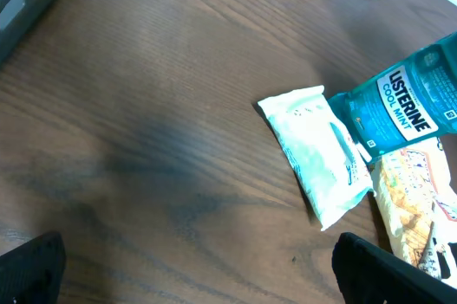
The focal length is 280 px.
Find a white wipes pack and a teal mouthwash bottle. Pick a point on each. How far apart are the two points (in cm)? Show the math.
White wipes pack: pixel (313, 136), depth ≈ 24.1 cm
Teal mouthwash bottle: pixel (409, 105), depth ≈ 22.2 cm
Difference in the image plane ≈ 7.4 cm
Depth difference = 24.1 - 22.2 = 1.9 cm
Total distance = √(difference in the image plane² + depth difference²) = √(7.4² + 1.9²) = 7.6 cm
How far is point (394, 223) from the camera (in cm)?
25.7
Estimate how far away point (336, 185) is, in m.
0.227
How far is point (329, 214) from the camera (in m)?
0.230
